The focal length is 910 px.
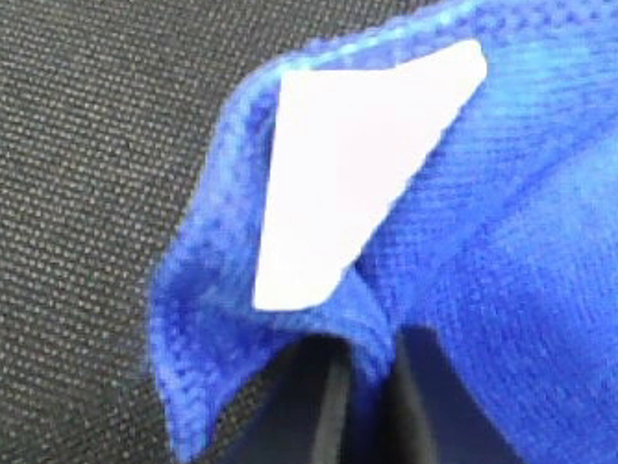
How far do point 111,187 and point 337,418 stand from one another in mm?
93

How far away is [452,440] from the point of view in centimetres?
8.9

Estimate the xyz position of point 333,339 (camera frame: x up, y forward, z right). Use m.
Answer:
(-0.013, 0.114, 0.003)

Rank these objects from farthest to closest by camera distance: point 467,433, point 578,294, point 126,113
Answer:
point 126,113 > point 578,294 > point 467,433

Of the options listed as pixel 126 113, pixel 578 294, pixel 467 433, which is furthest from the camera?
pixel 126 113

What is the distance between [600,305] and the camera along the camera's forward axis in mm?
127

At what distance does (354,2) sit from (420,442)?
11.1 centimetres

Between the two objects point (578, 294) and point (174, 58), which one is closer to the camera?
point (578, 294)

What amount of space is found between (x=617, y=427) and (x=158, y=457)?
7.1cm

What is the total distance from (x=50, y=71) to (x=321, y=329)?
113mm

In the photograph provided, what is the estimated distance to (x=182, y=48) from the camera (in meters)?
0.183

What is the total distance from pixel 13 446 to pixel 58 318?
22 mm

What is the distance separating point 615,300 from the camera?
127mm

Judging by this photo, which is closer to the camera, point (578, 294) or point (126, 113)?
point (578, 294)

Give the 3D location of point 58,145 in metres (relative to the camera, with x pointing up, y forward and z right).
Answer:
(0.017, 0.180, -0.048)

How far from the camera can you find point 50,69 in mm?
188

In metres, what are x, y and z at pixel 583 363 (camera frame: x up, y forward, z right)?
(-0.018, 0.126, 0.038)

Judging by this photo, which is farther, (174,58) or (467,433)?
(174,58)

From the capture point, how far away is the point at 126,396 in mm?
156

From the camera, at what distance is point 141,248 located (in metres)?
0.167

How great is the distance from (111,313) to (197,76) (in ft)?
0.161

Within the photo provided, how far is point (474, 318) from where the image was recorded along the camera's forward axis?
0.128 meters

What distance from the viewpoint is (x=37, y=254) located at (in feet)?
0.561
